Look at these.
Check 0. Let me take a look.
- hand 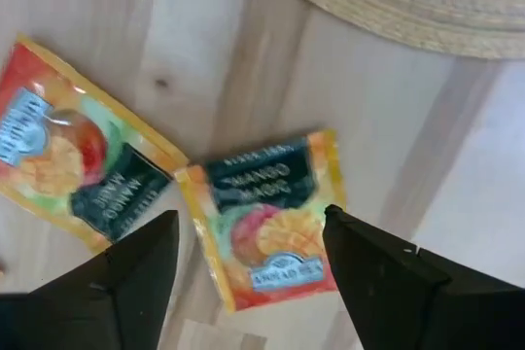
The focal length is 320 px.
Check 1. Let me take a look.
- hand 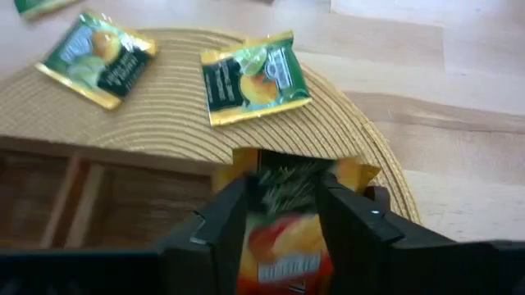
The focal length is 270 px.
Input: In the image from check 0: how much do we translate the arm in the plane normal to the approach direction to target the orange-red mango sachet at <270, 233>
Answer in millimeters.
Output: right: 8mm, down: 18mm
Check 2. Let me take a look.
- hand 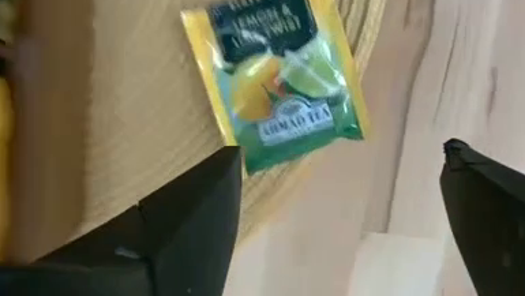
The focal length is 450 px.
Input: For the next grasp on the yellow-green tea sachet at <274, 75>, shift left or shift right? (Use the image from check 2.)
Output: left
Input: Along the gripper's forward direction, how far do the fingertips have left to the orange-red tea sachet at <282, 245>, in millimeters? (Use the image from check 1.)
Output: 8mm
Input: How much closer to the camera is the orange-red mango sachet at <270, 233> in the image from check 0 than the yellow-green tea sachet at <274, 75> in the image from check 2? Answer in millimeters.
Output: 56mm
